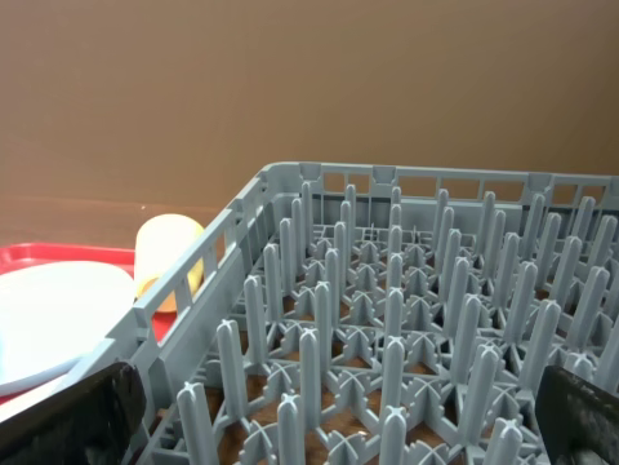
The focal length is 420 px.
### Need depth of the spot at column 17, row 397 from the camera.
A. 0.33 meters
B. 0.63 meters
A

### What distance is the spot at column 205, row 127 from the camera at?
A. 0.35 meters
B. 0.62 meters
B

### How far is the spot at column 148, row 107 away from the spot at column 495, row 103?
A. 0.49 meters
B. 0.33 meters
A

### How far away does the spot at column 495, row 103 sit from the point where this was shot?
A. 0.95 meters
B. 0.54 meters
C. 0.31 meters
B

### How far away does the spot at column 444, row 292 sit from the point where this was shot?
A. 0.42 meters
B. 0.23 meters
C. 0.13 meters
A

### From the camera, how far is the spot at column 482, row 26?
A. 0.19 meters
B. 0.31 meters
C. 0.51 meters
C

